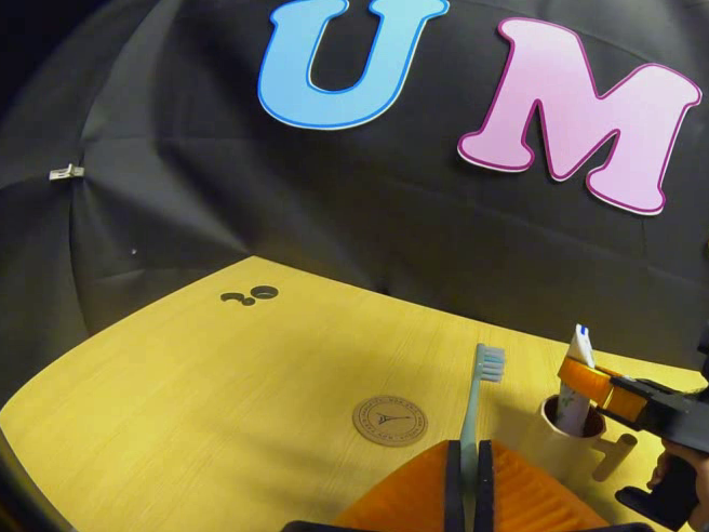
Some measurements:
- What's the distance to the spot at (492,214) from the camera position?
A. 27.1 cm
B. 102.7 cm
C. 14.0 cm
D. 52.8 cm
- D
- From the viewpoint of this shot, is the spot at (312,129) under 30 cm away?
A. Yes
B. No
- B
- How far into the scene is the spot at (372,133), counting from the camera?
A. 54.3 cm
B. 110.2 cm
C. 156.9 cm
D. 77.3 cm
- A
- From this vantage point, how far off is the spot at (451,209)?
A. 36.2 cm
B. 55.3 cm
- B
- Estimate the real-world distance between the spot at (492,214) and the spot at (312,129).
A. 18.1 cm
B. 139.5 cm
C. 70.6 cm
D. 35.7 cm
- D
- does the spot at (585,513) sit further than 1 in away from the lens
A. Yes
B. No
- A
